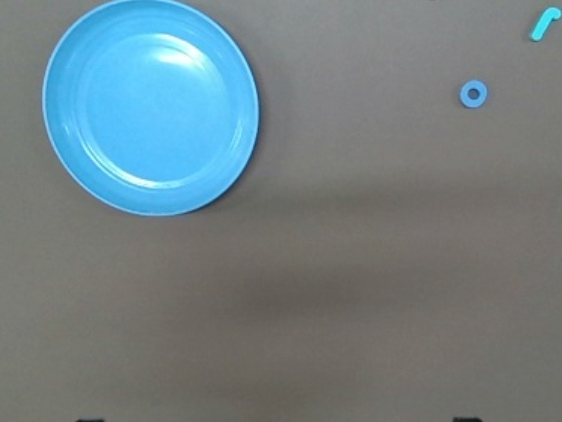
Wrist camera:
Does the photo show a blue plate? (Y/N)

Y.

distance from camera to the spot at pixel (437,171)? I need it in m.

Its depth is about 0.556 m.

